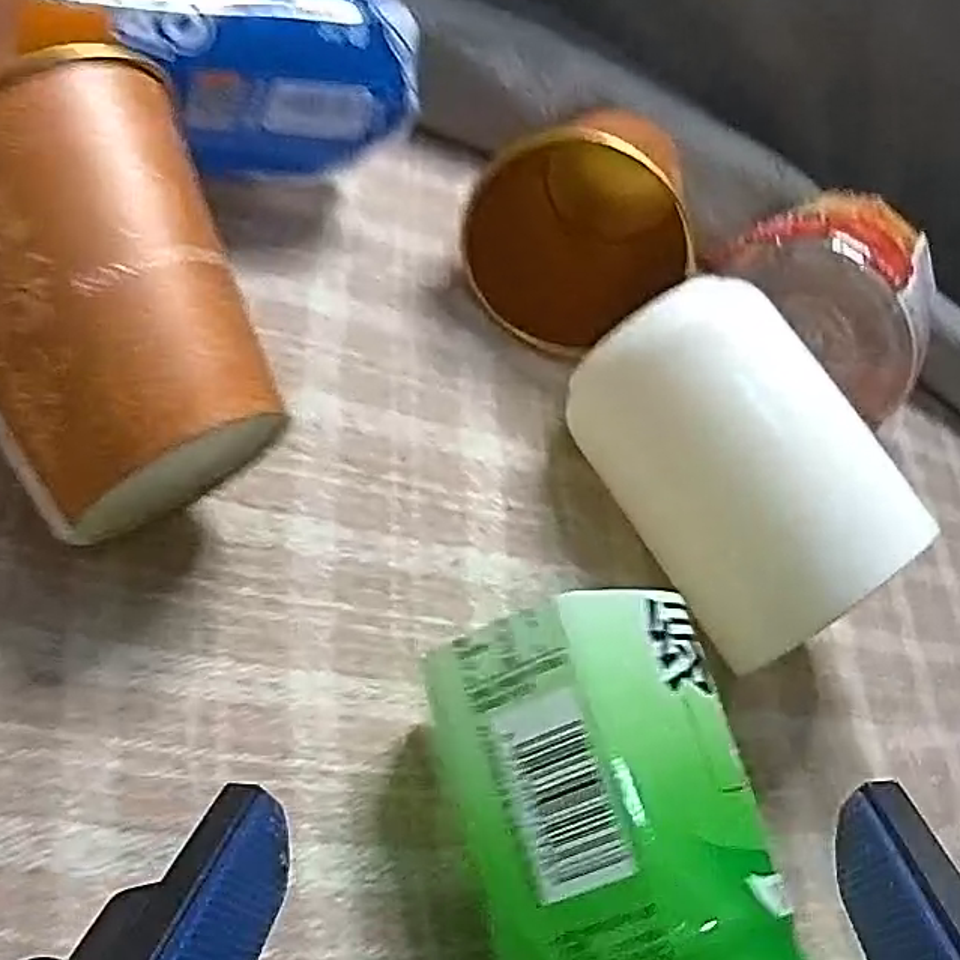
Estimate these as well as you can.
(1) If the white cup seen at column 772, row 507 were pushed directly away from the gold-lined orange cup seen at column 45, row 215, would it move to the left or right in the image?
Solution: right
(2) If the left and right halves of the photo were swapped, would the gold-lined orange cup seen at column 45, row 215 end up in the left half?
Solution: no
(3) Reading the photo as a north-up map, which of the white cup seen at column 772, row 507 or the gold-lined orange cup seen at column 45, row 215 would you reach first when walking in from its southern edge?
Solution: the white cup
